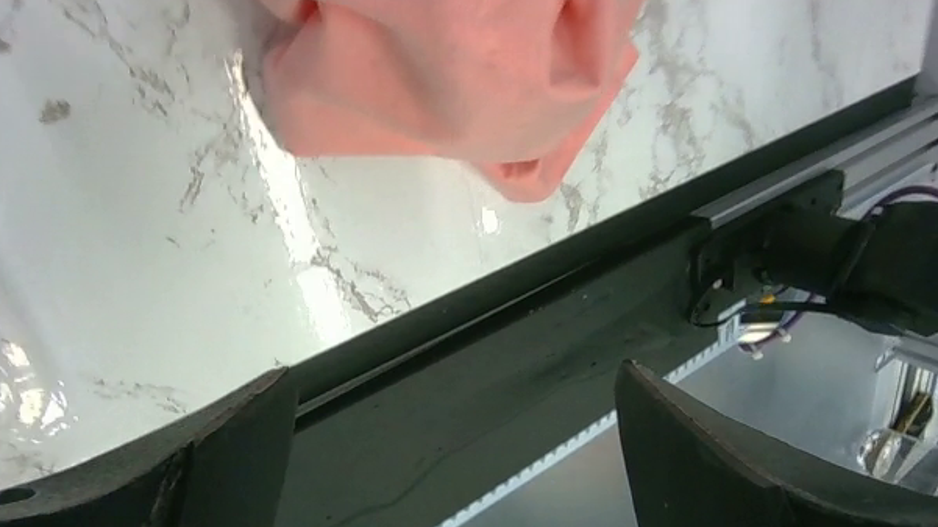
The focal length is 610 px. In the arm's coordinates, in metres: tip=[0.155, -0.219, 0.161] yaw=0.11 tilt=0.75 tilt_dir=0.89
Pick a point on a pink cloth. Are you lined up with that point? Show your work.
Pink cloth: at (470, 45)
Where the gripper would land if lowered vertically: (260, 238)
Gap right in the picture ≈ 0.054 m
Gap up in the picture ≈ 0.079 m
Picture right, in the arm's axes = (cos(yaw), sin(yaw)) = (cos(0.11), sin(0.11)) = (0.994, 0.110)
Picture up, in the arm's axes = (-sin(yaw), cos(yaw)) = (-0.110, 0.994)
Move = gap right × picture right + gap up × picture up = 0.054 × (0.994, 0.110) + 0.079 × (-0.110, 0.994) = (0.045, 0.084) m
Target = tip + move = (0.155, -0.219) + (0.045, 0.084) = (0.200, -0.135) m
Length of the move = √(0.045² + 0.084²) = 0.095 m
Lined up (within 0.02 m)? 0.095 ≥ 0.02, so no
